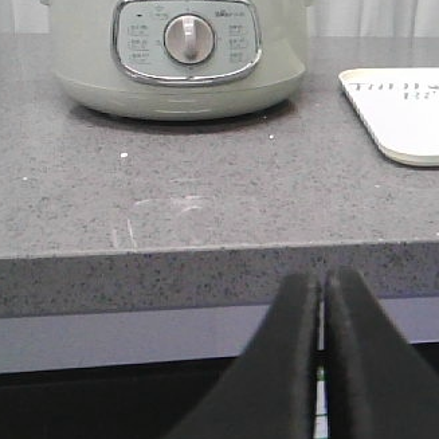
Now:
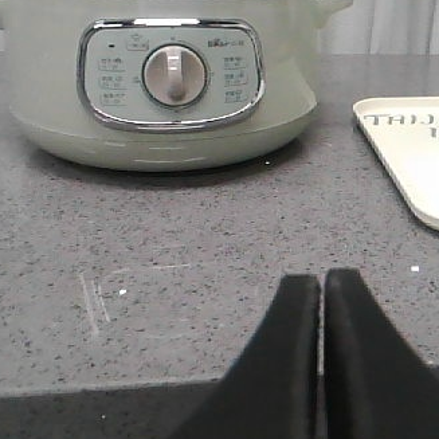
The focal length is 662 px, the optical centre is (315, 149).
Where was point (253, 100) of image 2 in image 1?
[252, 60]
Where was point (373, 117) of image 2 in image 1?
[356, 84]
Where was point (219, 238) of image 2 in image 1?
[225, 166]
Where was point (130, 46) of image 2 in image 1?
[154, 15]
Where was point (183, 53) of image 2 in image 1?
[196, 21]
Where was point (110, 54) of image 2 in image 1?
[138, 22]
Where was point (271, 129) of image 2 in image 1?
[267, 87]
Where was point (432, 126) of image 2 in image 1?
[406, 91]
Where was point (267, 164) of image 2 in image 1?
[265, 118]
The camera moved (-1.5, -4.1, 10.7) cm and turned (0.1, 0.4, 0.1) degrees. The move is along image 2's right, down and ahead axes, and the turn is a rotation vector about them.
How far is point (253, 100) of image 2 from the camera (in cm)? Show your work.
In image 1: (252, 60)
Lens distortion: small
With the camera's turn undone = (252, 60) rotated by (-0.1, -0.4, -0.1) degrees = (247, 61)
Disparity in y = 61 - 100 = -39 px
Pixels from centre = 61 - 149 = -88 px
Depth = (focal length · move down - pixels from centre · move ahead) / disparity = (662 · (-4.1) - (-88) · 10.7) / (-39) = (-2714.2 - (-941.6)) / (-39) = -1772.6 / (-39) = 45.5 cm
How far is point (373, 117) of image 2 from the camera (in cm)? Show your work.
In image 1: (356, 84)
Lens distortion: small
With the camera's turn undone = (356, 84) rotated by (-0.1, -0.4, -0.1) degrees = (351, 85)
Disparity in y = 85 - 117 = -32 px
Pixels from centre = 85 - 149 = -64 px
Depth = (focal length · move down - pixels from centre · move ahead) / disparity = (662 · (-4.1) - (-64) · 10.7) / (-32) = (-2714.2 - (-684.8)) / (-32) = -2029.4 / (-32) = 63.4 cm
